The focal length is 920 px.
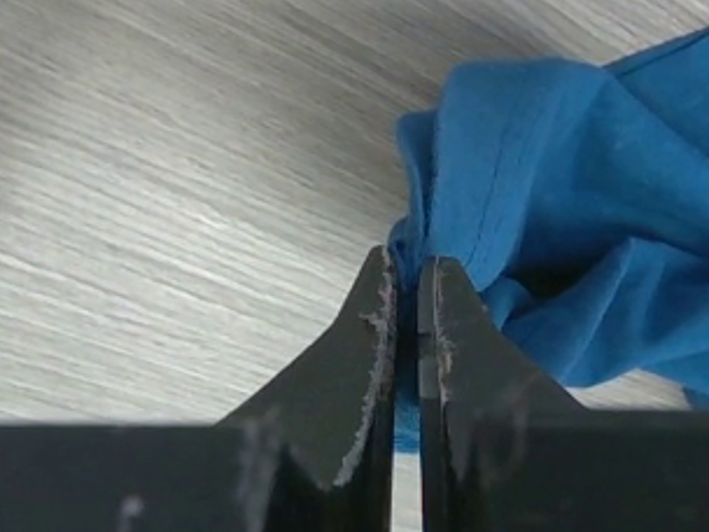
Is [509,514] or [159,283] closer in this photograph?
[509,514]

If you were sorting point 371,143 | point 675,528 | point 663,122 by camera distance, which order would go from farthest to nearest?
point 663,122 > point 371,143 > point 675,528

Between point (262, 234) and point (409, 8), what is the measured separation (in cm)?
9.2

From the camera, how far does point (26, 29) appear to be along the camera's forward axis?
0.270 metres

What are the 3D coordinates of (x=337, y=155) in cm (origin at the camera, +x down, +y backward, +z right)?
(-3.8, -31.5, -0.6)

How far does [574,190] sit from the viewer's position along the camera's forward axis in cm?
32.3

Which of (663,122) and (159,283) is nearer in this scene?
(159,283)

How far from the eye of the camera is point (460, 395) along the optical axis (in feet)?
0.285

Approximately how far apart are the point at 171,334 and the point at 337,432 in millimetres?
248

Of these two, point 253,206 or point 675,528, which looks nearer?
point 675,528

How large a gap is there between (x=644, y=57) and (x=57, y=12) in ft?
0.689

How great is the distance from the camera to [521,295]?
12.57 inches

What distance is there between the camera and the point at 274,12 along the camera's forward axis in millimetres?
291

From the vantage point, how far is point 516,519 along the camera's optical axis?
3.6cm

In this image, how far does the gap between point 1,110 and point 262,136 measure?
79 mm

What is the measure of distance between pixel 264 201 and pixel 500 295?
86 mm

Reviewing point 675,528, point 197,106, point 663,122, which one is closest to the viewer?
point 675,528

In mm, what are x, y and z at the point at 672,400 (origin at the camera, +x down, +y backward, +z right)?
(59, -404, 141)

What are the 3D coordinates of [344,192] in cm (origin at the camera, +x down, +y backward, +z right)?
(-2.6, -32.1, -0.3)

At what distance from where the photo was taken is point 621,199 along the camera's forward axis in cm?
32.7

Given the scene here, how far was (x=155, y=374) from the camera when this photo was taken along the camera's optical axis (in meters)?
0.322

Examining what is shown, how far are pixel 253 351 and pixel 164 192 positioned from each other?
6.6cm

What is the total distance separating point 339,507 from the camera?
0.048 m
